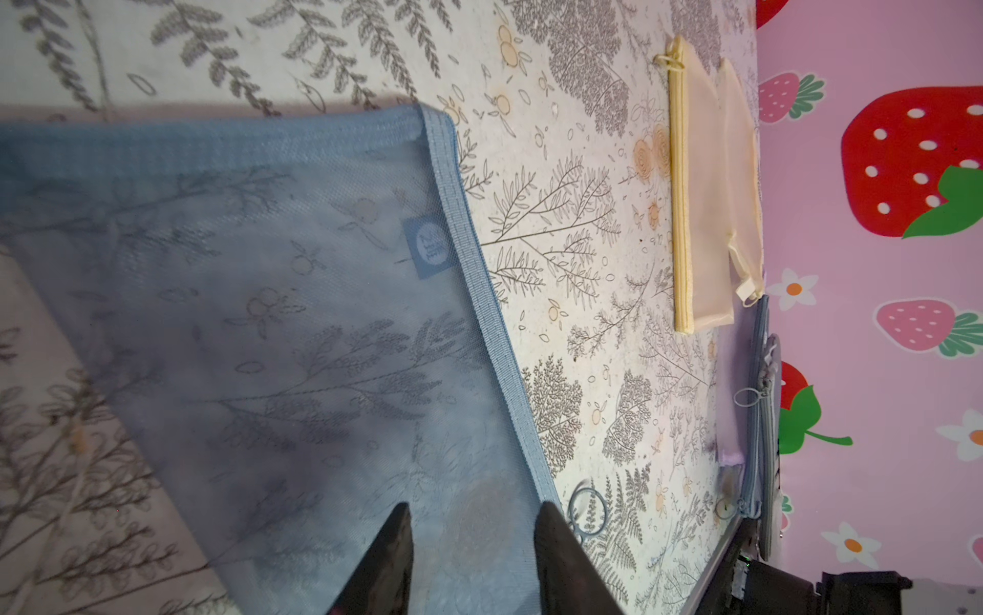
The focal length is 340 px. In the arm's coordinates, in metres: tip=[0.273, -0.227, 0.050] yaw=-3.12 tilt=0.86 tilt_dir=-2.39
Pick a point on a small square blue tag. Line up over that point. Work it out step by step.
Small square blue tag: at (428, 238)
Where the gripper would land: (408, 473)
Error right in the picture ~ 0.007 m
Error up in the picture ~ 0.083 m
Picture right, in the arm's axes = (cos(yaw), sin(yaw)) = (cos(-3.12), sin(-3.12)) = (-1.000, -0.022)
Picture up, in the arm's axes = (-sin(yaw), cos(yaw)) = (0.022, -1.000)
Move = error right * picture right + error up * picture up = 0.007 * (-1.000, -0.022) + 0.083 * (0.022, -1.000) = (-0.005, -0.083) m
Goal = tip + move = (0.273, -0.227) + (-0.005, -0.083) = (0.268, -0.310) m
Distance to move = sqrt((-0.005)**2 + (-0.083)**2) = 0.083 m
Lined up to begin with (within 0.02 m)? 0.083 >= 0.02, so no
